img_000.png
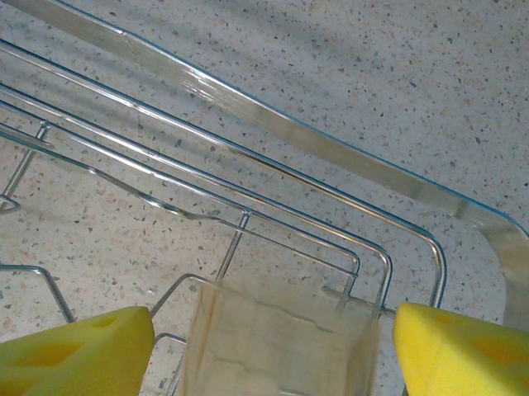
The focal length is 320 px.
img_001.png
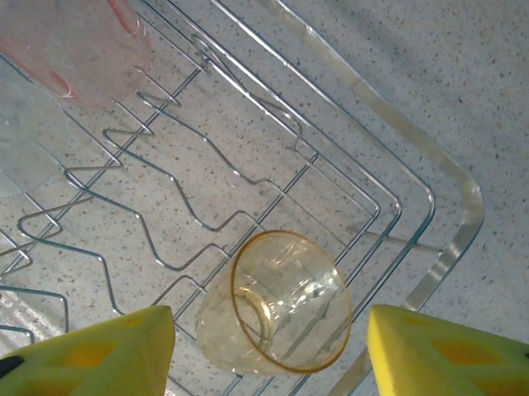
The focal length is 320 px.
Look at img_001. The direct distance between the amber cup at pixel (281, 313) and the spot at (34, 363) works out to 0.199 m.
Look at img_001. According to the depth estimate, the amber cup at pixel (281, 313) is 0.244 m from the camera.
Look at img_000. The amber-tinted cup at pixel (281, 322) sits 0.182 m from the camera.
